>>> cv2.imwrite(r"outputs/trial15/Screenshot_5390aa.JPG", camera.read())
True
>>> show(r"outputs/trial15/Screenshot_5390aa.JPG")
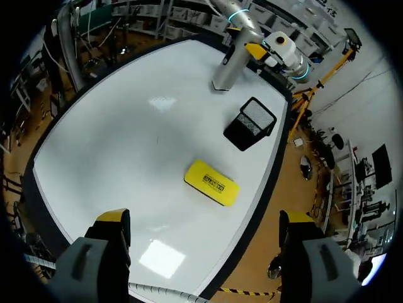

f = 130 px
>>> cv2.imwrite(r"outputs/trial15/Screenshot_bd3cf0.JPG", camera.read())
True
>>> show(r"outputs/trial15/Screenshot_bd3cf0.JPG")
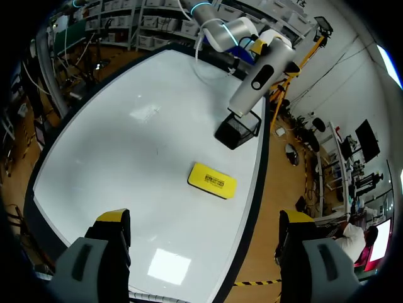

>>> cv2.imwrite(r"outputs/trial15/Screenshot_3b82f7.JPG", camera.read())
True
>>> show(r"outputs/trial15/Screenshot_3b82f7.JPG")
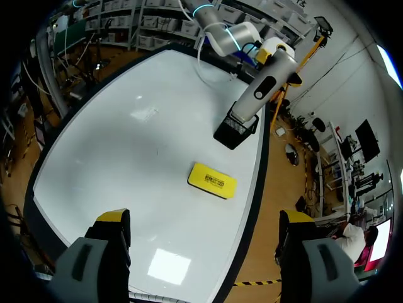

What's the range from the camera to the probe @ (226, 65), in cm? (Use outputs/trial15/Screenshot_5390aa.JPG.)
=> 25.0 centimetres.
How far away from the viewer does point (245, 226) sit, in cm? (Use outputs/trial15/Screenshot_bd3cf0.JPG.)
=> 29.1 centimetres.
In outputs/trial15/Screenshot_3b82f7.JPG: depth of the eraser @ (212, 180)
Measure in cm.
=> 29.1 centimetres.
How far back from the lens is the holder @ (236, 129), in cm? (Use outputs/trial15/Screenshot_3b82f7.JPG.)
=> 32.3 centimetres.
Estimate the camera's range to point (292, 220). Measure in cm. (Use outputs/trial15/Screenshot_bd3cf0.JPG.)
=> 6.4 centimetres.
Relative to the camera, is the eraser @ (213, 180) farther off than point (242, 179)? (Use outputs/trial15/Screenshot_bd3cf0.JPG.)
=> Nope.
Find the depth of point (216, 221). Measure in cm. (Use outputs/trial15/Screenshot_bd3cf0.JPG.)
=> 27.7 centimetres.
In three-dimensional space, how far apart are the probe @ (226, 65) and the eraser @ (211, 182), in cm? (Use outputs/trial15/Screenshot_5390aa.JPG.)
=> 25.5 centimetres.
